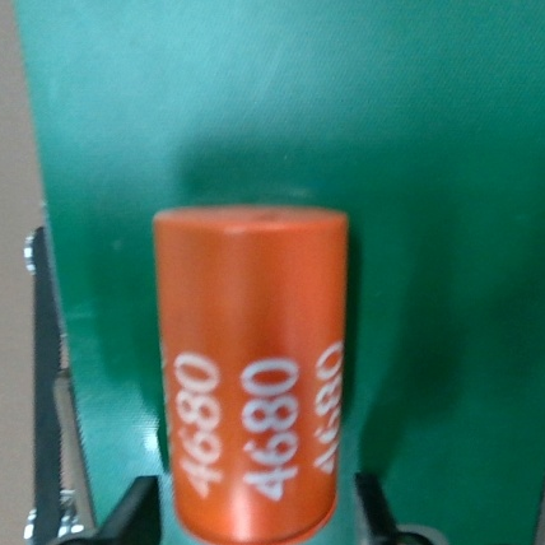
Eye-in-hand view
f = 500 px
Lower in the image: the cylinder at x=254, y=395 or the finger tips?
The finger tips.

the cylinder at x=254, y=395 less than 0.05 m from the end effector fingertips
No.

